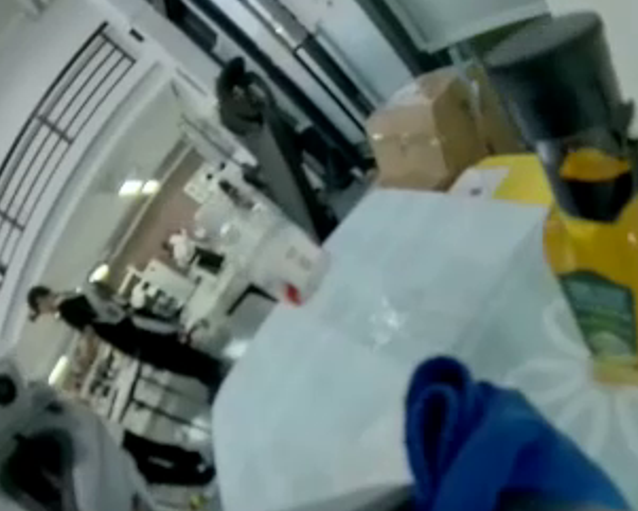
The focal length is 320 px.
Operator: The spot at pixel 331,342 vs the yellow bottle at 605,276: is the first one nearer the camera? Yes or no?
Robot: no
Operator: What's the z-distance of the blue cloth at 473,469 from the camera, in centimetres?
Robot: Roughly 7.2 cm from the viewpoint.
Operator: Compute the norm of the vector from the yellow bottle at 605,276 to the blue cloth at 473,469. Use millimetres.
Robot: Best guess: 90 mm.
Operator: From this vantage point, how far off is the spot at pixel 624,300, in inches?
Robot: That's 3.4 in.
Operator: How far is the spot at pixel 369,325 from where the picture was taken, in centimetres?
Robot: 40.2 cm, roughly.
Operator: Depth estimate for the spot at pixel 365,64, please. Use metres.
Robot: The camera is 1.889 m from the spot at pixel 365,64.
